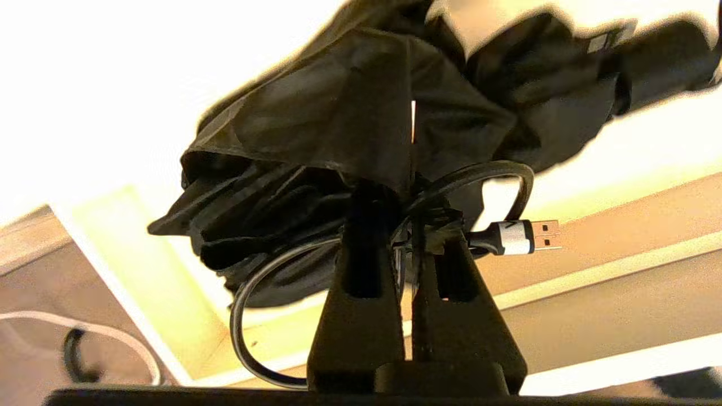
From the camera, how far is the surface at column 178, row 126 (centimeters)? About 28.5 centimeters.
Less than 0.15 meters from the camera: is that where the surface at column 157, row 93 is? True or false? false
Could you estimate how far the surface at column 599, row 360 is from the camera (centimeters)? It's roughly 18.8 centimeters from the lens.
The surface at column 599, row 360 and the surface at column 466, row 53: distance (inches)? Around 7.8 inches, point to point.
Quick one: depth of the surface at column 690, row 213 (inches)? Close to 9.3 inches.
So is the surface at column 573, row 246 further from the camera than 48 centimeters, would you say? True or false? false
